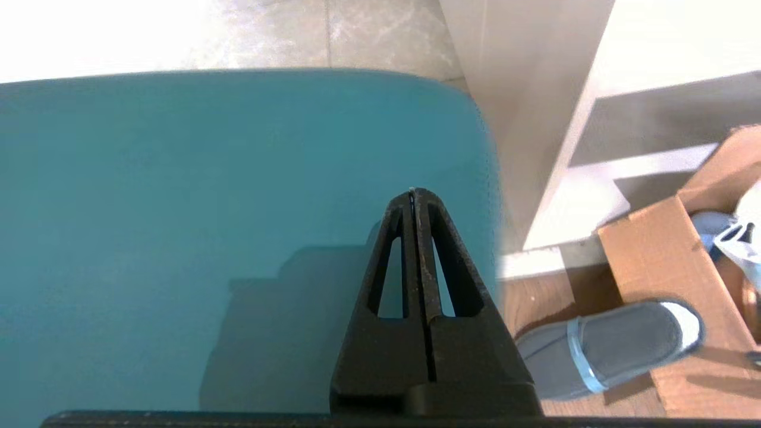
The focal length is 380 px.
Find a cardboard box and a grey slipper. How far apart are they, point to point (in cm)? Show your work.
Cardboard box: at (654, 256), depth ≈ 56.6 cm
Grey slipper: at (606, 351), depth ≈ 54.4 cm
Offset across the image ≈ 15.9 cm
Depth offset = 56.6 - 54.4 = 2.2 cm
Total distance = √(offset across the image² + depth offset²) = √(15.9² + 2.2²) = 16.1 cm
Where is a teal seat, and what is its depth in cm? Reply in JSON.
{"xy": [208, 208], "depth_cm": 19.1}
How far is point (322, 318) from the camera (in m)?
0.162
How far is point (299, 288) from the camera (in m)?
0.167
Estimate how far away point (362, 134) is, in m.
0.205
